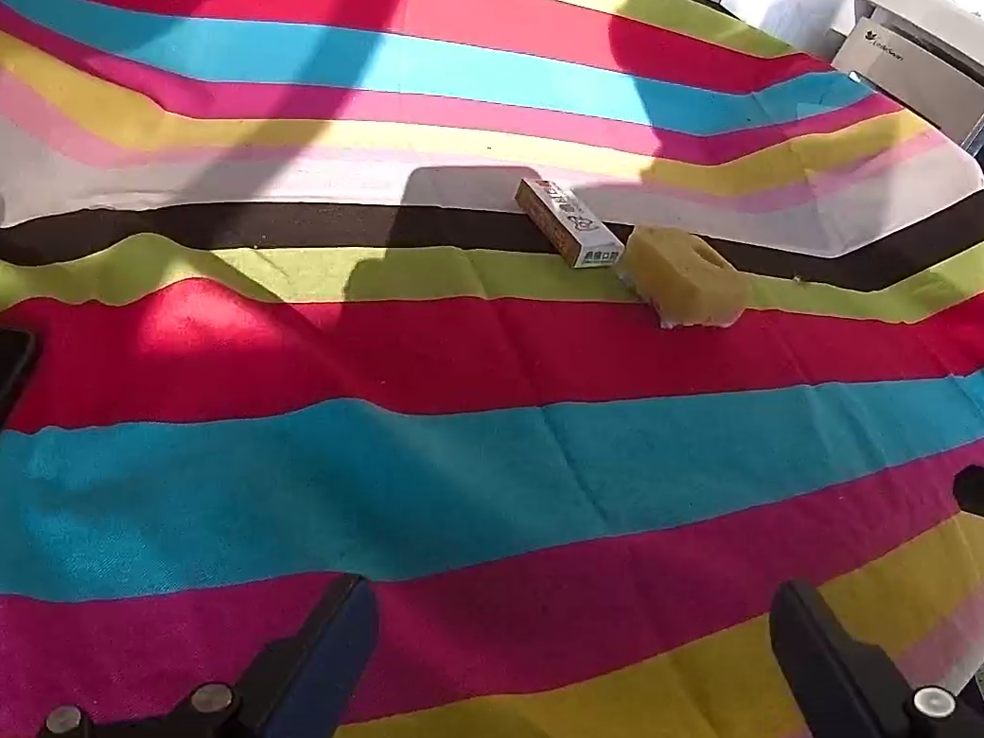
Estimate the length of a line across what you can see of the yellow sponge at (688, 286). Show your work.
Real size ≈ 6.9 cm
Edges: (630, 237), (732, 323)
Size in pixels = √((732 − 630)² + (323 − 237)²) = 133 px
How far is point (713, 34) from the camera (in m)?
0.51
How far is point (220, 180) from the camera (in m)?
0.26
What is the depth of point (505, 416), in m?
0.21
